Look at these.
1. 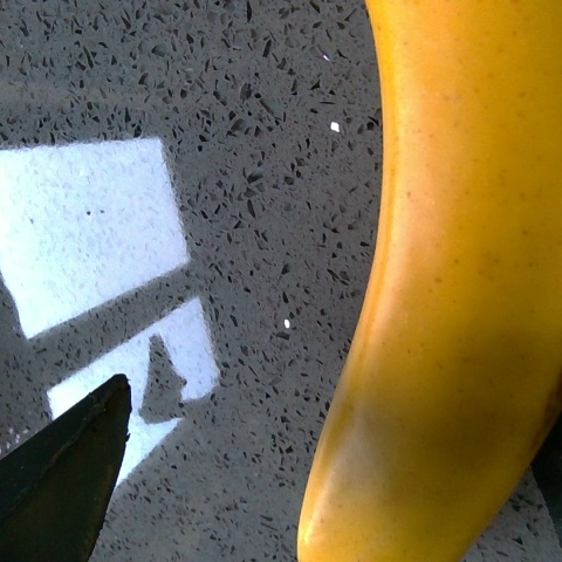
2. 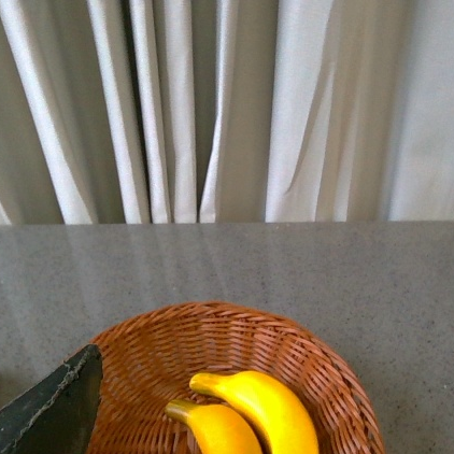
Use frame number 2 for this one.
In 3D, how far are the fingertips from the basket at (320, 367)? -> Approximately 24.0 centimetres.
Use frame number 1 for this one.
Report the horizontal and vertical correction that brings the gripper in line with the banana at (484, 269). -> Right by 2.1 centimetres, up by 3.8 centimetres.
